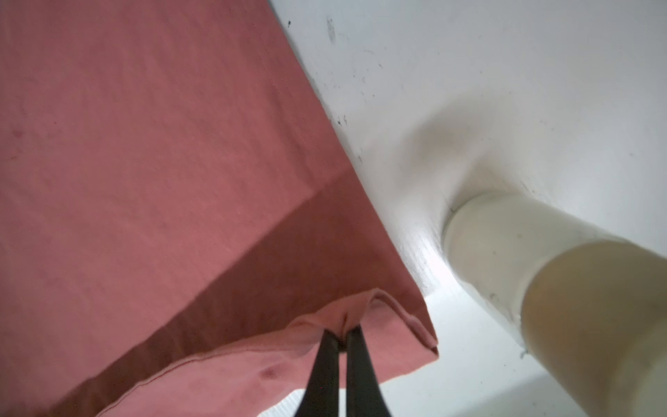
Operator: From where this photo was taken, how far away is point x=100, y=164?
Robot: about 18.5 centimetres
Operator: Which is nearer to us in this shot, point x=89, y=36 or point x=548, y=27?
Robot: point x=548, y=27
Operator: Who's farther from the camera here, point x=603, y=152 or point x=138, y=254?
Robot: point x=138, y=254
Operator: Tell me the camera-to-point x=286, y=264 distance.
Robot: about 17.6 centimetres
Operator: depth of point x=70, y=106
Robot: about 18.1 centimetres
